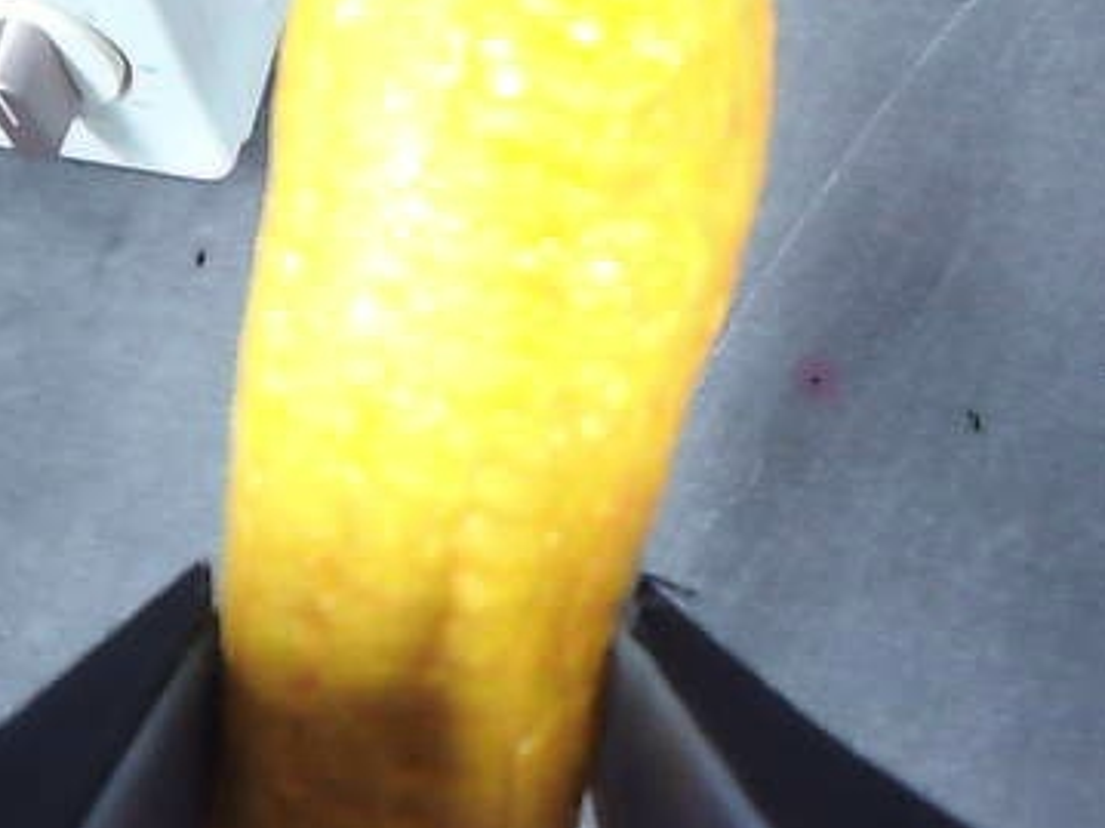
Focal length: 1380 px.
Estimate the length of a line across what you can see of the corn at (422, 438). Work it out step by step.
Actual span ≈ 3.4 cm
Edges: (231, 414), (670, 471)
Apparent span = √((670 - 231)² + (471 - 414)²) = 443 px
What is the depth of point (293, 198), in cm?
10.0
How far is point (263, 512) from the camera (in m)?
0.10
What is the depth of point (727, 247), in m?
0.10
